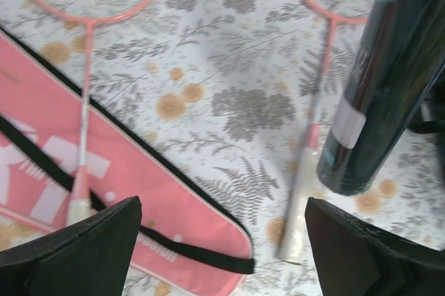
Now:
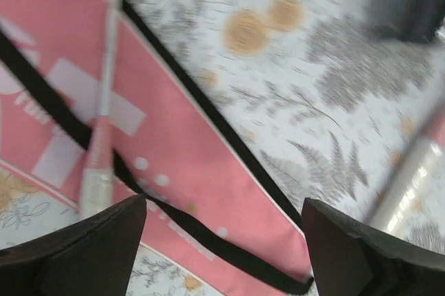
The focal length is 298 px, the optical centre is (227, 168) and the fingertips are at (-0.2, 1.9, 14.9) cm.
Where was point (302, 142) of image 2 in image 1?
[222, 166]
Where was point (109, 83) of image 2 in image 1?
[84, 146]
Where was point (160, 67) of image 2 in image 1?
[117, 132]
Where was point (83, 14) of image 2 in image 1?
[66, 109]
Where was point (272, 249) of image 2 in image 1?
[218, 241]
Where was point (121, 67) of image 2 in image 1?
[92, 136]
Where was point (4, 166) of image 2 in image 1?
[8, 215]
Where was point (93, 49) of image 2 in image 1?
[74, 128]
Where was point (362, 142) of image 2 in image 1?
[264, 159]
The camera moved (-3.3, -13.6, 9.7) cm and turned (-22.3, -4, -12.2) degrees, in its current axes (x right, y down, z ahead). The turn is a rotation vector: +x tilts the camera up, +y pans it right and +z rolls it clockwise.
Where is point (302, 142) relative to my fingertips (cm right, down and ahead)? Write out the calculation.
Same point in image 1: (222, 166)
Lens distortion: small
Without the rotation = (222, 166) rotated by (22.3, 4, 12.2) degrees = (257, 45)
Parallax in y = 45 - 142 = -97 px
Pixels from centre = 45 - 168 = -123 px
Depth = (focal length × move down - pixels from centre × move ahead) / parallax = (298 × (-13.6) - (-123) × 9.7) / (-97) = (-4052.8 - (-1193.1)) / (-97) = -2859.7 / (-97) = 29.5 cm
Right of the camera = (x - centre x) × depth / focal length = (302 - 227) × 29.5 / 298 = 7.4 cm
Down from the camera = (y - centre y) × depth / focal length = (142 - 168) × 29.5 / 298 = -2.6 cm
From the fingertips = (right, down, depth) - fingertips = (7.4, -2.6, 29.5) - (-0.2, 1.9, 14.9) = (7.6, -4.5, 14.6) cm
Would closing now pinch that exact spot? no
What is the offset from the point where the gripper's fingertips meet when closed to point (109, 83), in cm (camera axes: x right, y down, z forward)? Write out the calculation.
Same point in image 1: (84, 146)
Lens distortion: small
Without the rotation = (84, 146) rotated by (22.3, 4, 12.2) degrees = (114, -10)
Parallax in y = -10 - 83 = -93 px
Pixels from centre = -10 - 168 = -178 px
Depth = (focal length × move down - pixels from centre × move ahead) / parallax = (298 × (-13.6) - (-178) × 9.7) / (-93) = (-4052.8 - (-1726.6)) / (-93) = -2326.2 / (-93) = 25.0 cm
Right of the camera = (x - centre x) × depth / focal length = (109 - 227) × 25.0 / 298 = -9.9 cm
Down from the camera = (y - centre y) × depth / focal length = (83 - 168) × 25.0 / 298 = -7.1 cm
From the fingertips = (right, down, depth) - fingertips = (-9.9, -7.1, 25.0) - (-0.2, 1.9, 14.9) = (-9.7, -9.0, 10.1) cm
Would closing now pinch that exact spot? no
